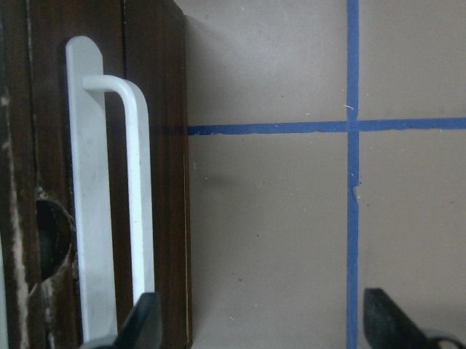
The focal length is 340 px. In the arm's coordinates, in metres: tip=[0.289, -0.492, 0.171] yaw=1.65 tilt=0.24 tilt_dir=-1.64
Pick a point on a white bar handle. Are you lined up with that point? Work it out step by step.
White bar handle: pixel (88, 83)
Going straight down, the gripper lands at: (288, 224)
Gap right in the image: about -0.091 m
Gap up in the image: about 0.108 m
Image right, in the arm's axes = (cos(yaw), sin(yaw)) = (cos(1.65), sin(1.65)) = (-0.079, 0.997)
Image up, in the arm's axes = (-sin(yaw), cos(yaw)) = (-0.997, -0.079)
Move = gap right * image right + gap up * image up = -0.091 * (-0.079, 0.997) + 0.108 * (-0.997, -0.079) = (-0.100, -0.099) m
Goal = tip + move = (0.289, -0.492) + (-0.100, -0.099) = (0.189, -0.591) m
Length of the move = sqrt((-0.100)^2 + (-0.099)^2) = 0.141 m
Lined up (within 0.02 m)? 0.141 >= 0.02, so no
